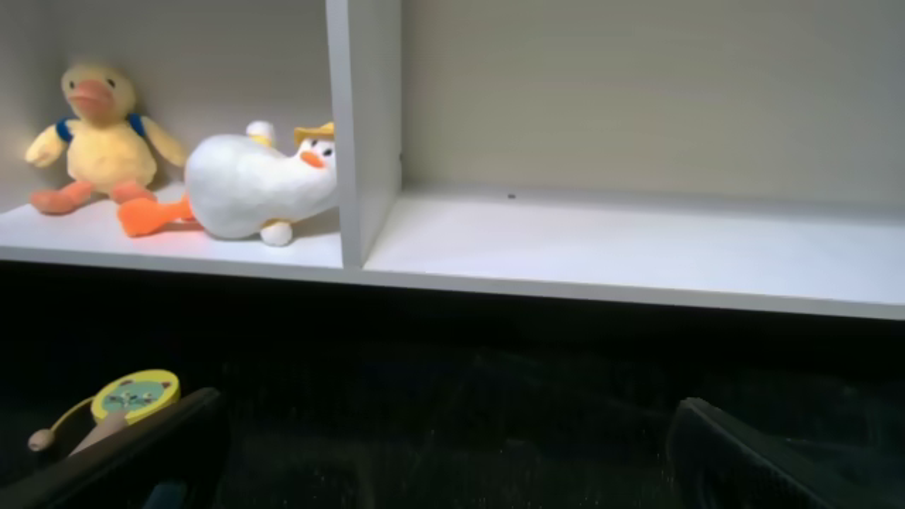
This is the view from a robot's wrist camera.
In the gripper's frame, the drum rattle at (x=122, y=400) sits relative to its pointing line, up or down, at 15 centimeters down.
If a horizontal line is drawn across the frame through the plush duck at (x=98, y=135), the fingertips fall below it.
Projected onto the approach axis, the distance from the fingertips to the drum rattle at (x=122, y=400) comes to 14 centimeters.
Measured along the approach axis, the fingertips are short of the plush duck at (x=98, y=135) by 31 centimeters.
